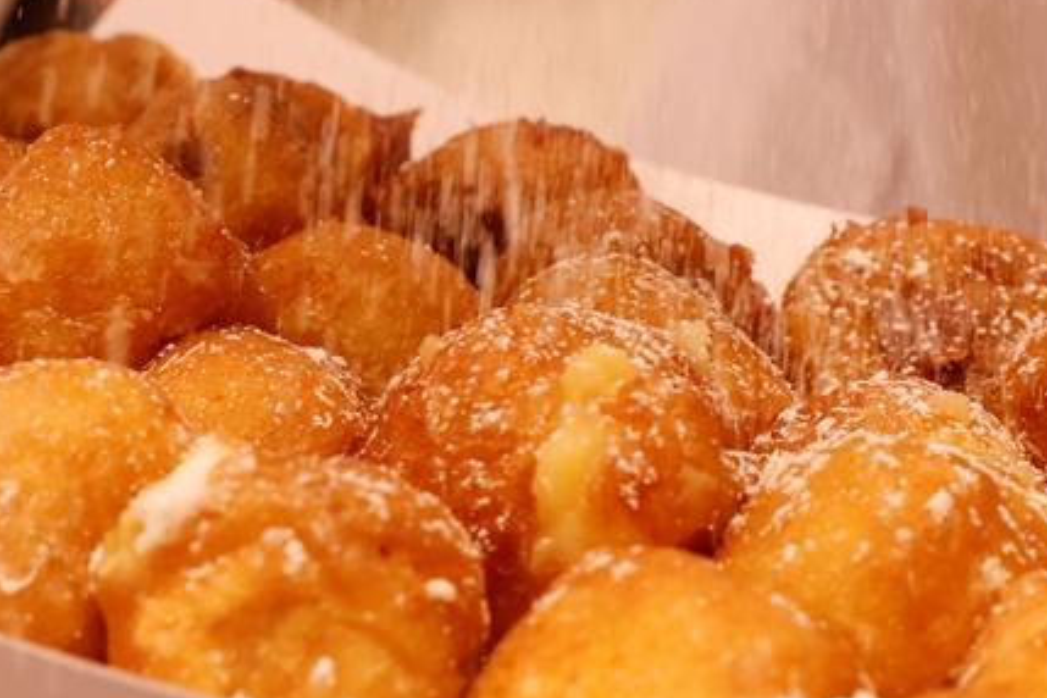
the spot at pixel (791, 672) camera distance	0.374 meters.
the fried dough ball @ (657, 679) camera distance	0.372 meters.
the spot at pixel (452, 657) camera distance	0.387 meters.
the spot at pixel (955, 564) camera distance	0.391 meters.
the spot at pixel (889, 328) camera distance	0.447 meters.
